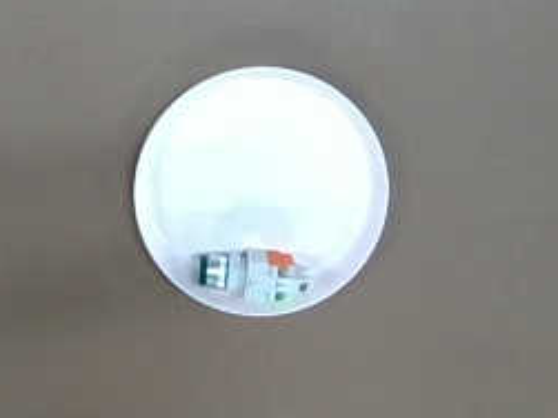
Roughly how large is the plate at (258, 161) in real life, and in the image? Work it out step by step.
True size: about 18.5 cm
Edge pixels: (134, 191), (387, 191)
Size in the image = 387 - 134 = 253 px
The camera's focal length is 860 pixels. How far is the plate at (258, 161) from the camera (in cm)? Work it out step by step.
Depth = focal length * true size / size in the image = 860 * 18.5 / 253 = 62.9 cm
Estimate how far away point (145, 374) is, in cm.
67.0
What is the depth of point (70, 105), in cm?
63.7
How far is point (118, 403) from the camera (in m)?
0.675
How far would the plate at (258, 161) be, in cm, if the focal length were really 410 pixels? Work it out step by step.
Depth = focal length * true size / size in the image = 410 * 18.5 / 253 = 30.0 cm
